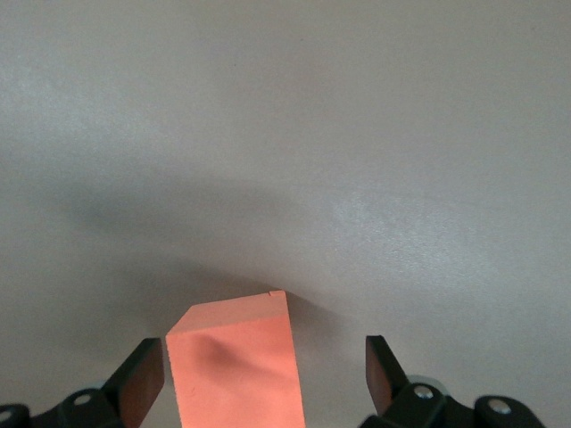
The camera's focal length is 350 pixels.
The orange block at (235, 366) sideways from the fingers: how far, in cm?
left 1.5 cm
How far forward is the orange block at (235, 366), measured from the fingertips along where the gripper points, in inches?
0.4 in
